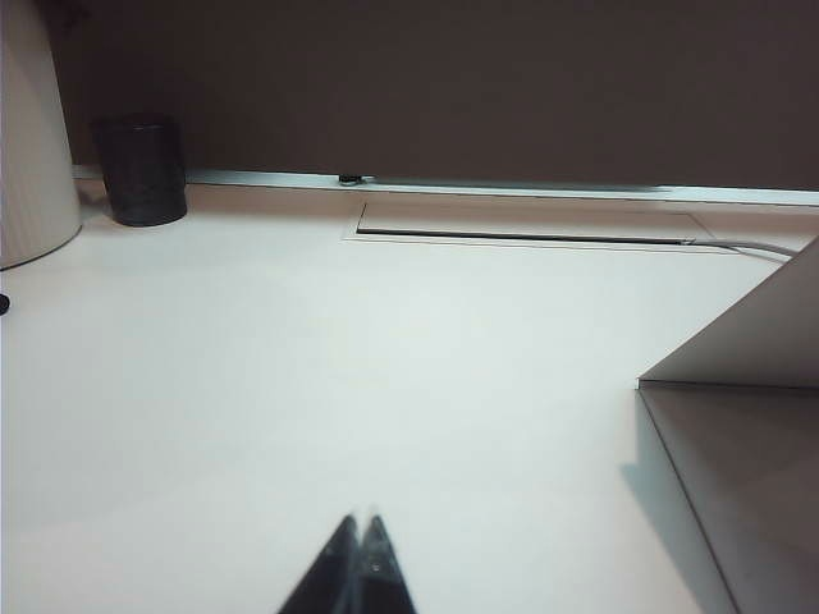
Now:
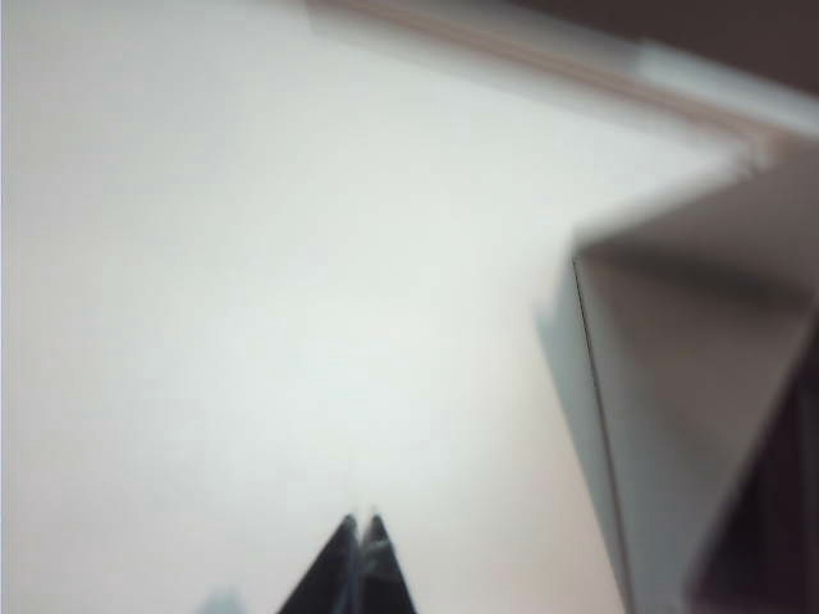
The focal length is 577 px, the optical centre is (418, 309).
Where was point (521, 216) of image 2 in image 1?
[589, 384]
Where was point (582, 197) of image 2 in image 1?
[644, 352]
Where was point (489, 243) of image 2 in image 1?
[564, 416]
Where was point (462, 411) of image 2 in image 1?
[576, 593]
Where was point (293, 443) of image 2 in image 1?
out of view
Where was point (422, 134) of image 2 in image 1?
[482, 330]
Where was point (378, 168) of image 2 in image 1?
[449, 369]
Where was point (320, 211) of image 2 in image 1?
[406, 421]
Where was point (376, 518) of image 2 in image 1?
moved
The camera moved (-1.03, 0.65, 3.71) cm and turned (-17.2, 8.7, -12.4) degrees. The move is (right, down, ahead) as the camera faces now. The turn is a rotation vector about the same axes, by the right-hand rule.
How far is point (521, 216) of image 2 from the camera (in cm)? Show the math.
Same point in image 1: (589, 384)
Lens distortion: small
Without the rotation = (589, 384) rotated by (17.2, -8.7, 12.4) degrees = (496, 236)
Parallax in x = 496 − 521 = -25 px
Pixels from centre = 496 − 418 = 78 px
Depth = (focal length × move right − pixels from centre × move ahead) ÷ parallax = (577 × (-1.03) − 78 × 3.71) ÷ (-25) = (-594.31 − 289.38) ÷ (-25) = -883.69 ÷ (-25) = 35.3 cm
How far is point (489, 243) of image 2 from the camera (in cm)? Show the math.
Same point in image 1: (564, 416)
Lens distortion: small
Without the rotation = (564, 416) rotated by (17.2, -8.7, 12.4) degrees = (465, 260)
Parallax in x = 465 − 489 = -24 px
Pixels from centre = 465 − 418 = 47 px
Depth = (focal length × move right − pixels from centre × move ahead) ÷ parallax = (577 × (-1.03) − 47 × 3.71) ÷ (-24) = (-594.31 − 174.37) ÷ (-24) = -768.68 ÷ (-24) = 32.0 cm
